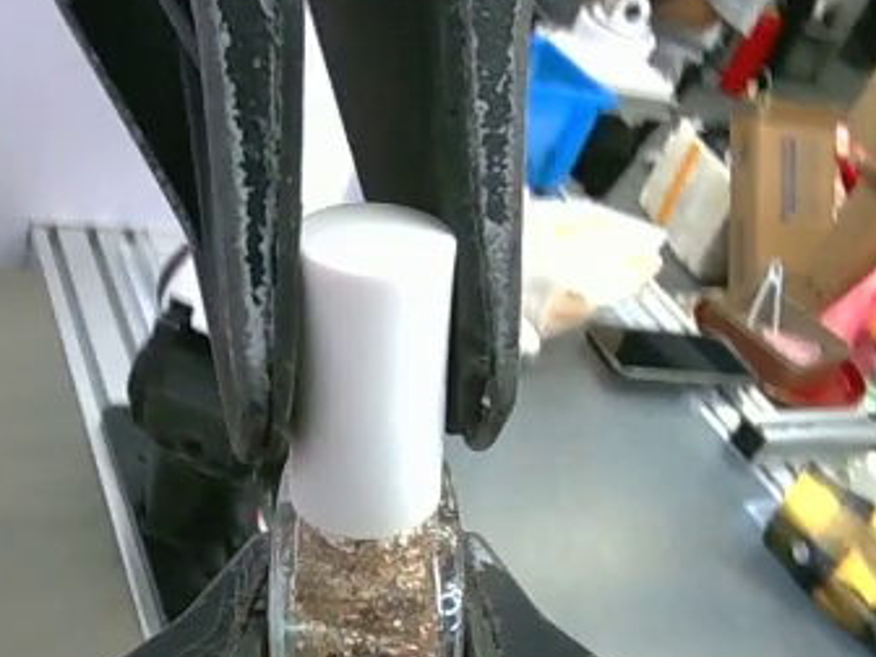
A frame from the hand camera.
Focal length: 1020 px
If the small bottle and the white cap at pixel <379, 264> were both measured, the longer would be the small bottle.
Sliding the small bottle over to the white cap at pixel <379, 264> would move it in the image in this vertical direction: up.
